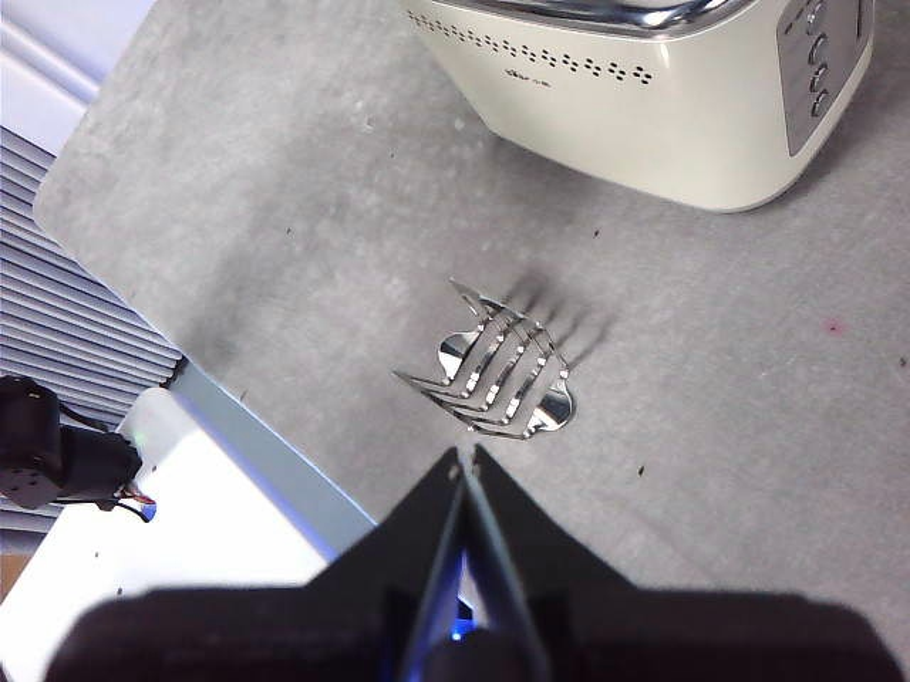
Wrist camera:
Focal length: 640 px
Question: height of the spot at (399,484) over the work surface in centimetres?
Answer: 0.0 centimetres

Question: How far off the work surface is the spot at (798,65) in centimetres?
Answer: 11.2 centimetres

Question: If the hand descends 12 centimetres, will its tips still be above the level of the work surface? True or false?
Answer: True

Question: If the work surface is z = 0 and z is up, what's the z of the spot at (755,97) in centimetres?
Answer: 11.6 centimetres

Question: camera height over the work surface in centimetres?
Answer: 39.1 centimetres

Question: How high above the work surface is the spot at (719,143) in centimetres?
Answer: 9.2 centimetres

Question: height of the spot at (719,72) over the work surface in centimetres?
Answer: 14.4 centimetres

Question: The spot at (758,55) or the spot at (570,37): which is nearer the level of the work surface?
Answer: The spot at (758,55)

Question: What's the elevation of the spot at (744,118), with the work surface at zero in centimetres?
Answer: 10.6 centimetres

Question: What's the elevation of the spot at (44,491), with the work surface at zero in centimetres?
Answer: 7.3 centimetres

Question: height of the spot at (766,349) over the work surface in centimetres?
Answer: 0.0 centimetres

